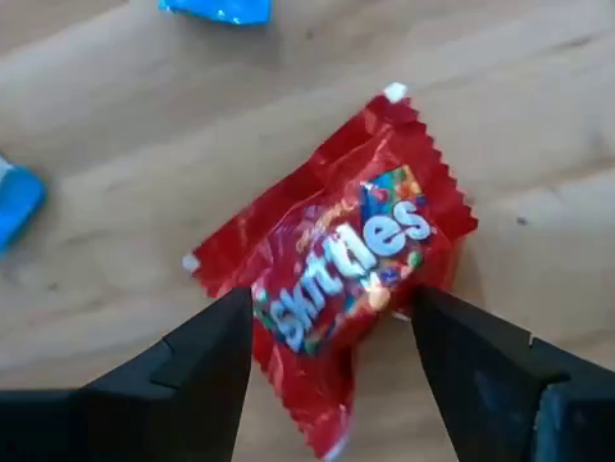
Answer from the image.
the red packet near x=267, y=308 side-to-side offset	2.0 centimetres to the left
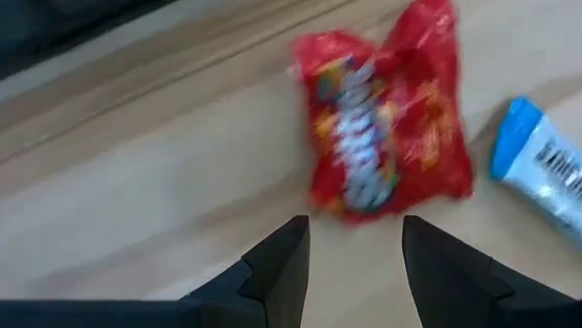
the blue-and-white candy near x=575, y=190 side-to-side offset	9.1 centimetres to the right
